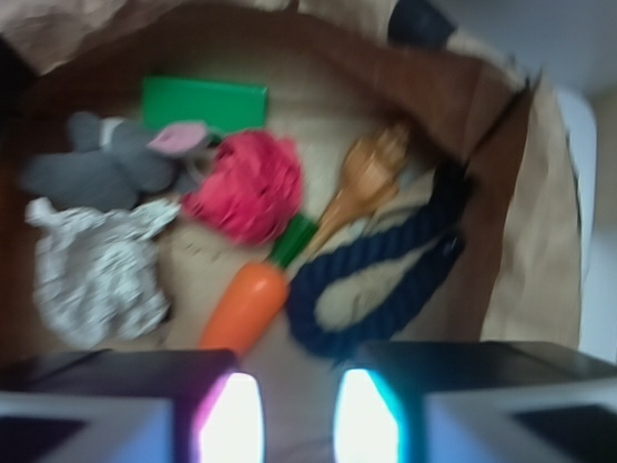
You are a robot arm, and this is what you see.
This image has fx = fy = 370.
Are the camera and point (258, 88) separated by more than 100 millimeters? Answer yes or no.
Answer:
Yes.
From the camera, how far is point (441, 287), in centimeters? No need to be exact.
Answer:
Depth: 20 centimeters.
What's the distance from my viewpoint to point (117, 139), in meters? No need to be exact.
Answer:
Point (117, 139) sits about 0.15 meters away.
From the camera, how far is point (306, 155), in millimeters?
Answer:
Maybe 192 millimeters.
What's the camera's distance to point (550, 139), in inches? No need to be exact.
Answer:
Roughly 5 inches.
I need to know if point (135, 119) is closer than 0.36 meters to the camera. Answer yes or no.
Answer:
Yes.
